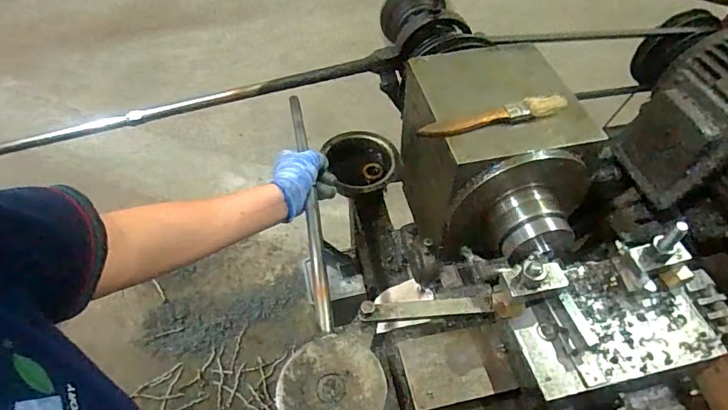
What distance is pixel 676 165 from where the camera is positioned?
55.8 centimetres

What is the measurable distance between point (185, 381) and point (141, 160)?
101.8 centimetres

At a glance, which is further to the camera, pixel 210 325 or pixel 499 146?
pixel 210 325

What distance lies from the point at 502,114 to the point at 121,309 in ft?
4.554

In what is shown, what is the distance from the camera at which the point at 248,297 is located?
4.872 feet

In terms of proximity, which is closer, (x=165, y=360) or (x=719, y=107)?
(x=719, y=107)

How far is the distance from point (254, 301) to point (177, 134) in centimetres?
87.7

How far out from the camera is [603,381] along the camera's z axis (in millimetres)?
395

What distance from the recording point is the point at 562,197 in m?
0.480

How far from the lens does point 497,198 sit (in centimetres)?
46.4

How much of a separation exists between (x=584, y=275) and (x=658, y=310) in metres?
0.071

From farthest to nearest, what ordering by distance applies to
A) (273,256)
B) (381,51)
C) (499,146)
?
(273,256) → (381,51) → (499,146)

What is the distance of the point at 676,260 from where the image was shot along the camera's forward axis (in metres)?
0.427

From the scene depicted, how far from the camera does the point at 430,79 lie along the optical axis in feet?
1.666

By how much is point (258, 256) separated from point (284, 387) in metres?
1.194

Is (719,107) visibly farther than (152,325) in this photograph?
No

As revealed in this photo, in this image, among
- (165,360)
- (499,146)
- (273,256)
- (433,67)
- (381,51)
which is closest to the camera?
(499,146)

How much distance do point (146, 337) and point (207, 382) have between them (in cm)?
25.0

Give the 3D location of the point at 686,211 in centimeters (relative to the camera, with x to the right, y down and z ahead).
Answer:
(44.8, 0.8, 63.7)

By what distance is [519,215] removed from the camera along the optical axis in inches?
17.46

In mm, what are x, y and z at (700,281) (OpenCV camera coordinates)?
(352, 80, 479)

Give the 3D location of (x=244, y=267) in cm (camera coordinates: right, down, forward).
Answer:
(-40.7, 21.1, 155.4)

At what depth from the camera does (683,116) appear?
54.8 centimetres
